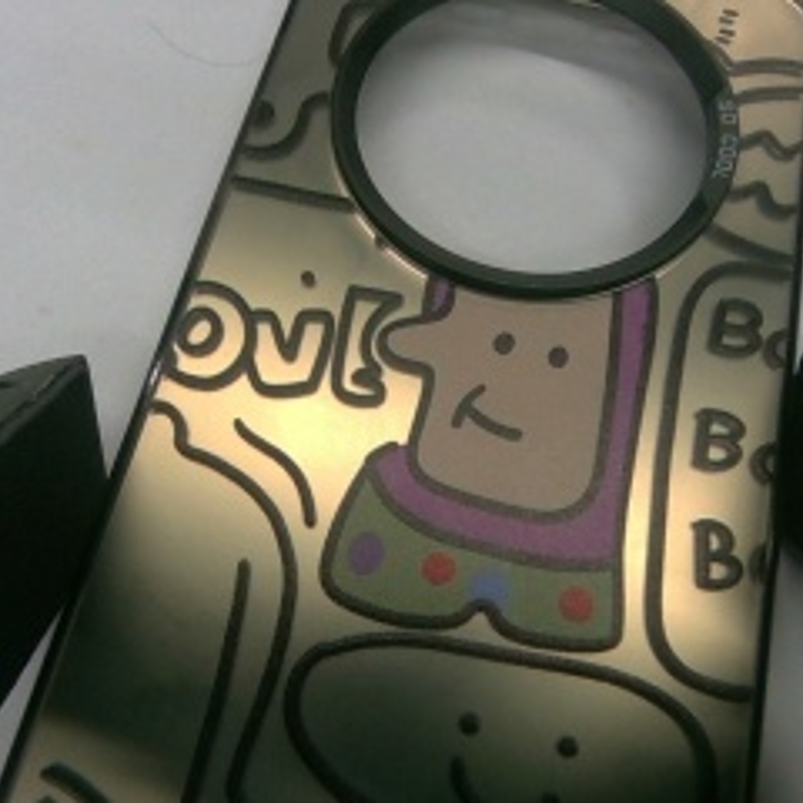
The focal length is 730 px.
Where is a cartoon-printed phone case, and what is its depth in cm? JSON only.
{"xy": [426, 593], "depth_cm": 8.3}
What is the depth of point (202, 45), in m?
0.12
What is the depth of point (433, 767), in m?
0.08
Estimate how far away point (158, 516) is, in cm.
8.3
